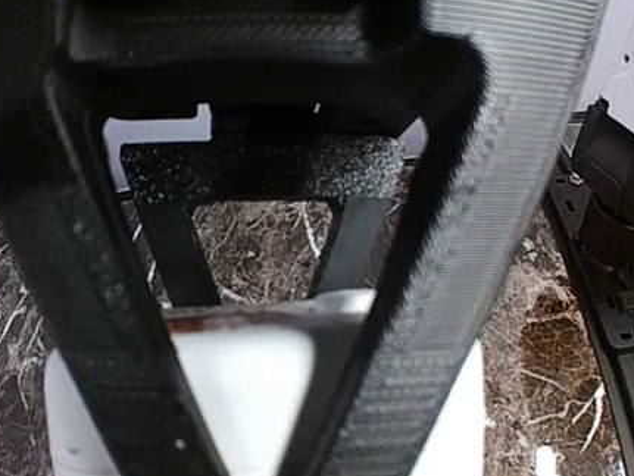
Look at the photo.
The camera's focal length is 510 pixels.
Which has the larger distance to the camera, the spot at column 337, row 237 or the spot at column 612, row 107? The spot at column 612, row 107.
Looking at this photo, what's the depth of the spot at column 256, row 81? No need to be exact. 5 cm.
Which is closer: the spot at column 287, row 260, the spot at column 518, row 297? The spot at column 518, row 297.
